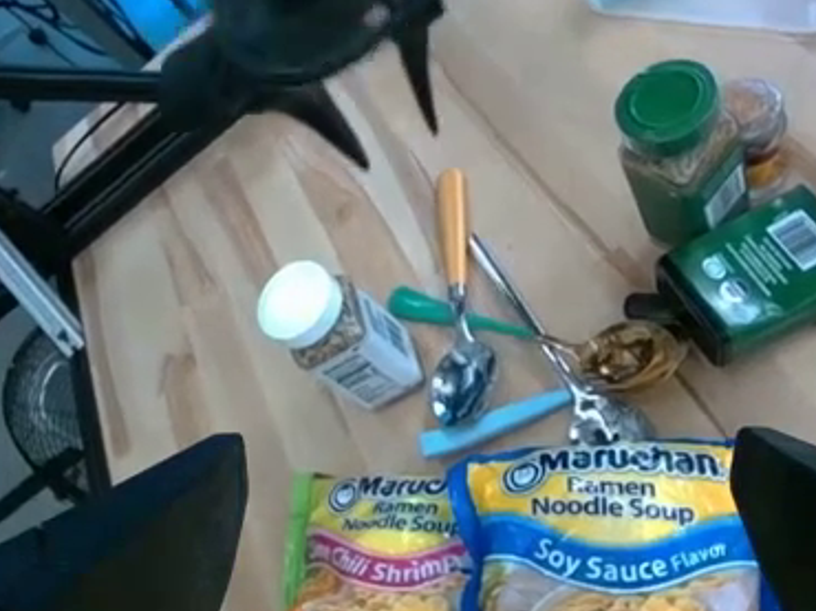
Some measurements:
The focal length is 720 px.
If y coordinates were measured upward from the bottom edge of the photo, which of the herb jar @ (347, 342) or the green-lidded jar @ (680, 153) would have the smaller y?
the herb jar
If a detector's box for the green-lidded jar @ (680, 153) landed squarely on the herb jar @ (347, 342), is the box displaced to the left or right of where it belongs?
left
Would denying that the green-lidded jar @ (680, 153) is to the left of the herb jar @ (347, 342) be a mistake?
no
